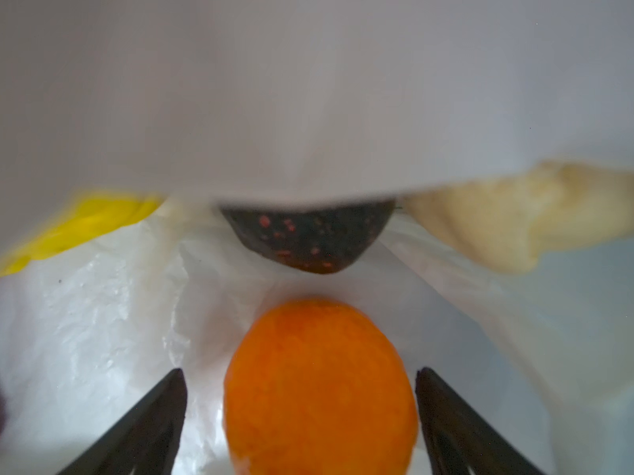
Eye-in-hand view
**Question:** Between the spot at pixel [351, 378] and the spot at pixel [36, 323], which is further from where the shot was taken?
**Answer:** The spot at pixel [36, 323]

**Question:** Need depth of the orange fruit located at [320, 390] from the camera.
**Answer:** 7.9 centimeters

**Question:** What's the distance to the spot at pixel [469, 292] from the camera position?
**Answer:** 12.4 centimeters

